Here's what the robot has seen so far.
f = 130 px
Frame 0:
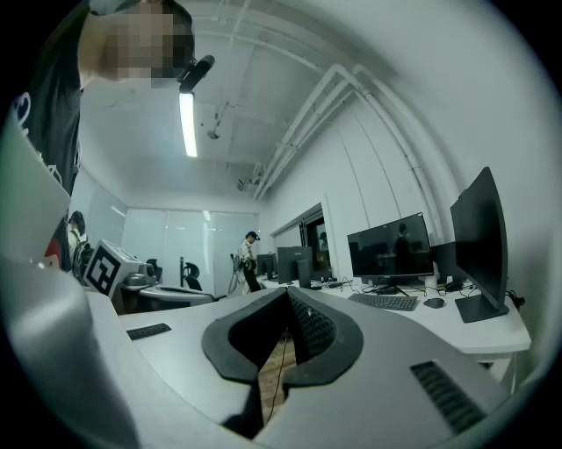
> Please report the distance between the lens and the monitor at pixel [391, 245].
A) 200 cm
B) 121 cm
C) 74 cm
C
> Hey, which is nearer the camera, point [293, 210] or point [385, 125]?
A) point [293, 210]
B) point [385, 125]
B
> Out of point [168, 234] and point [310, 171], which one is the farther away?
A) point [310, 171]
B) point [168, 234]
B
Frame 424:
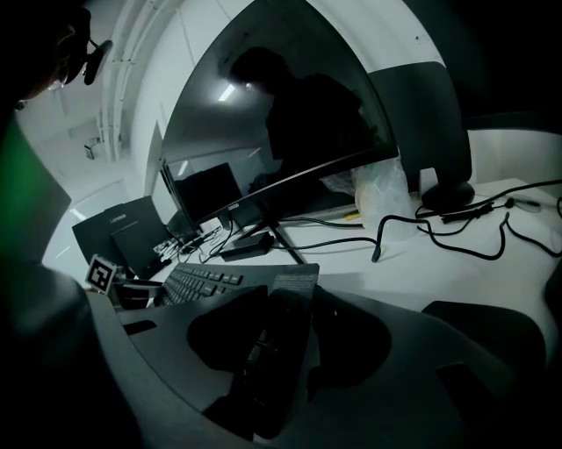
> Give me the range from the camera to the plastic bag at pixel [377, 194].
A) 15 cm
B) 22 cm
A
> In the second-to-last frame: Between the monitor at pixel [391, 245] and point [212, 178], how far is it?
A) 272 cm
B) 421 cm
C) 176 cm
B
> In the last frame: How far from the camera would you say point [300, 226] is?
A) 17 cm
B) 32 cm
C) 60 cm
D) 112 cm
B
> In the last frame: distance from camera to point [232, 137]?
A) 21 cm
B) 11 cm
A
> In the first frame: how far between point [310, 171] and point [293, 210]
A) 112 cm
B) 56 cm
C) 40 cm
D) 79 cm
D
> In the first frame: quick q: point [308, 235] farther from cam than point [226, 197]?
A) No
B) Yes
A
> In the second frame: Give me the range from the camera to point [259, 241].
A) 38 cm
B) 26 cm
B
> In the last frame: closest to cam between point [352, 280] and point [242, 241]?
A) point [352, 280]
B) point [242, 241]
A
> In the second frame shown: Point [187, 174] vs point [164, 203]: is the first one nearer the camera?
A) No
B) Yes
B
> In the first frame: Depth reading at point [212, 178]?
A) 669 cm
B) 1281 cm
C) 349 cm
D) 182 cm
C
